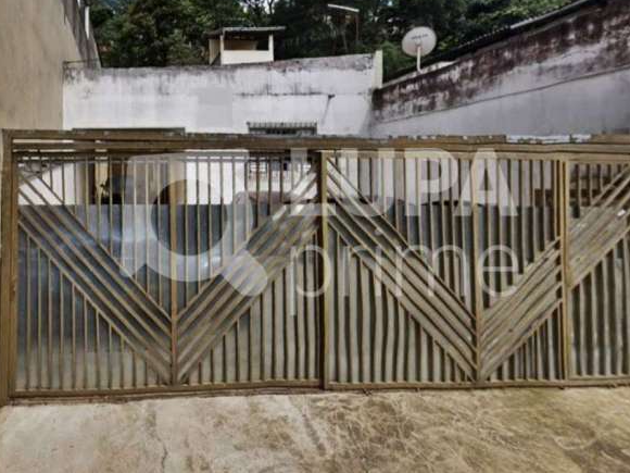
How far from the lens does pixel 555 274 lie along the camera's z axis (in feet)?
11.0

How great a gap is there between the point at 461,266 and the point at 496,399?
97cm

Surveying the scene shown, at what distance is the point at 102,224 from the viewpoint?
307 cm

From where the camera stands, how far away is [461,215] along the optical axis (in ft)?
10.9

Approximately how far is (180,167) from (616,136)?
3.29 m

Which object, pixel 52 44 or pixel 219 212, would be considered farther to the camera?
pixel 52 44

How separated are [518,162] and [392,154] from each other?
3.17 feet

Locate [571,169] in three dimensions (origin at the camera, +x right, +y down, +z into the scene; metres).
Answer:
(1.97, -0.52, 3.37)

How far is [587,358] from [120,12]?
26.9 metres

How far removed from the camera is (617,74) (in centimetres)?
461

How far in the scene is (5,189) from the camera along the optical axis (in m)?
2.95

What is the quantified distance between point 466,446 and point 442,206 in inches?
63.3

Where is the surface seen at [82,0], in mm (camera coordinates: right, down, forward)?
(-5619, -5690, 10697)

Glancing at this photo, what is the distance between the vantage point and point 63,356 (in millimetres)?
3038

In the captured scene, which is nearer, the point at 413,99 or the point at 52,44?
the point at 52,44

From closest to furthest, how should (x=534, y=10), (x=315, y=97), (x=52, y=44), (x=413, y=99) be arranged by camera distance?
1. (x=52, y=44)
2. (x=413, y=99)
3. (x=315, y=97)
4. (x=534, y=10)

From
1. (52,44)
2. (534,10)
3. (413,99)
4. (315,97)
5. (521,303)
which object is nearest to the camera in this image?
(521,303)

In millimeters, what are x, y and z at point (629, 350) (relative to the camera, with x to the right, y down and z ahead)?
(2404, 871, 3377)

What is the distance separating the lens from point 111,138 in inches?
118

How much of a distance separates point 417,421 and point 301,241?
1.43 metres

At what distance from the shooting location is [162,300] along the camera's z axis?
3104mm

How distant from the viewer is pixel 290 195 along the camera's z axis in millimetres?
3231

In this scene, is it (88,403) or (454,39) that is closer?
(88,403)
